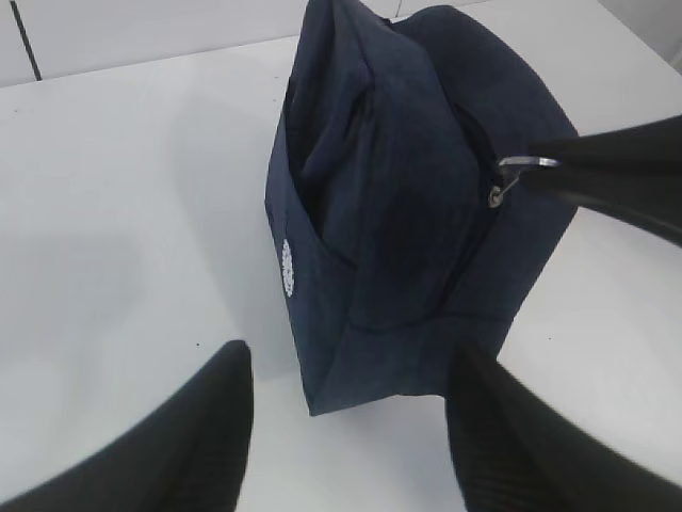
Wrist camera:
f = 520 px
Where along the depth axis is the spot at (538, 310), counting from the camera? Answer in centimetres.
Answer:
44.6 centimetres
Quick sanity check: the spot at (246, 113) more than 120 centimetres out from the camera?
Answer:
no
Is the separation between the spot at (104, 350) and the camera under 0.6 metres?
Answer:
yes
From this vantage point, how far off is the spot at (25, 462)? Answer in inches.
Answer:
12.4 inches
